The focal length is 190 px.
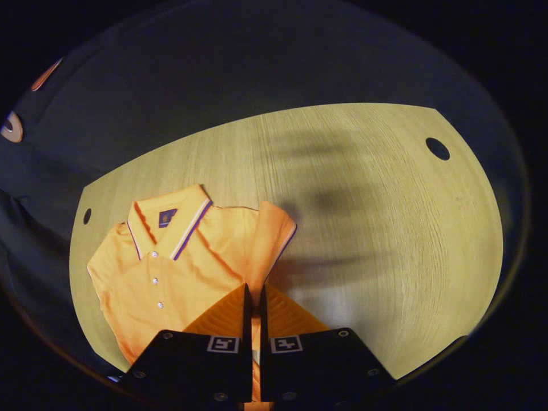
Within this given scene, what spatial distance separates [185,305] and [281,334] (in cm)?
18.4

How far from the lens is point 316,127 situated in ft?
0.872

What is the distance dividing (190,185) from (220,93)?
7.20 inches

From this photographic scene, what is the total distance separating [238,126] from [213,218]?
0.645 feet

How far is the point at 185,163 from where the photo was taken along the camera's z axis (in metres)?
0.291

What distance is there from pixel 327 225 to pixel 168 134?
1.132ft

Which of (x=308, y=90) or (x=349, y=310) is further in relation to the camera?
(x=308, y=90)

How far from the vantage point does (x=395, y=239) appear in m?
0.179

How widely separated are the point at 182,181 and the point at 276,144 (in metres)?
0.168

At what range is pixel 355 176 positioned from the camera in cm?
22.1

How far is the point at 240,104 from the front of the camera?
10.58 inches

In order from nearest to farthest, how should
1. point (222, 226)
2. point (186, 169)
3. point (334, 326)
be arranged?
point (334, 326) → point (222, 226) → point (186, 169)

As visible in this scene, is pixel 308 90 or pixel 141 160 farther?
pixel 141 160

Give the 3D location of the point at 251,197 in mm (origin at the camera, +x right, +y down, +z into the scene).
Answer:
(-29, -12, 239)

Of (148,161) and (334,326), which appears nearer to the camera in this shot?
(334,326)

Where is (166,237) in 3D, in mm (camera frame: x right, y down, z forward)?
(-155, 52, 228)

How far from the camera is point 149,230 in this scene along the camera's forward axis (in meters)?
0.247

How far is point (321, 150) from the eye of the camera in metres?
0.247

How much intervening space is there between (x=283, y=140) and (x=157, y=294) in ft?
1.074

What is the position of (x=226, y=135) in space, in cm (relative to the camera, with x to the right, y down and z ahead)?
(-8.2, -14.3, 29.7)

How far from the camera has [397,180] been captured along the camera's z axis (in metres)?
0.206

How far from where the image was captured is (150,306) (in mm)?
190

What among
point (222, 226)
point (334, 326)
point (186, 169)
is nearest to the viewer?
point (334, 326)
